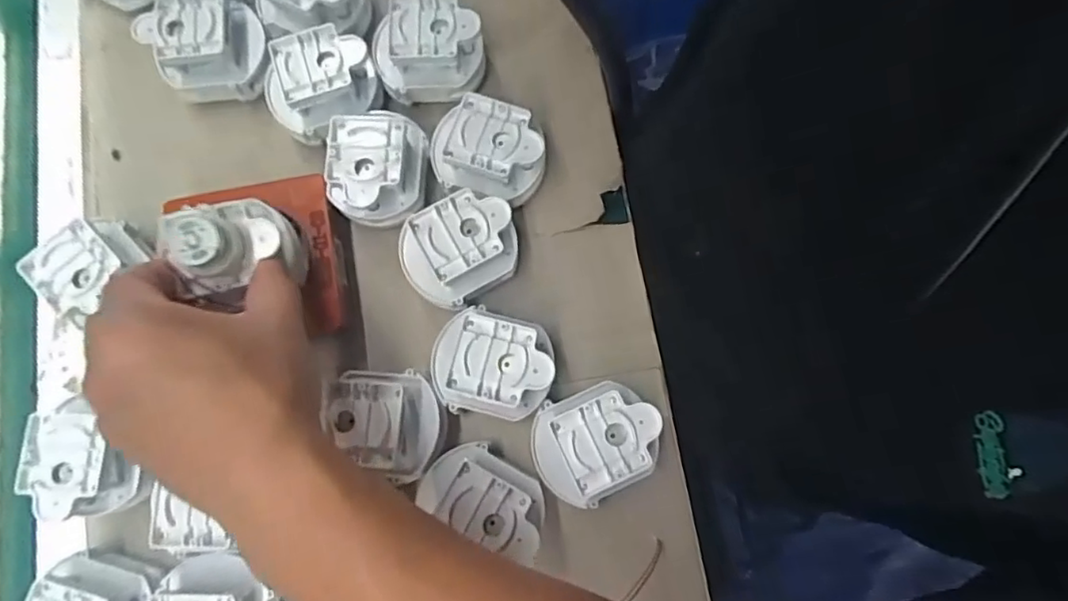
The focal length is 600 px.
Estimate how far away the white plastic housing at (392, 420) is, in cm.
33.7
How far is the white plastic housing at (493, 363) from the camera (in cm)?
35.0
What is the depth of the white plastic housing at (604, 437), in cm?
34.1
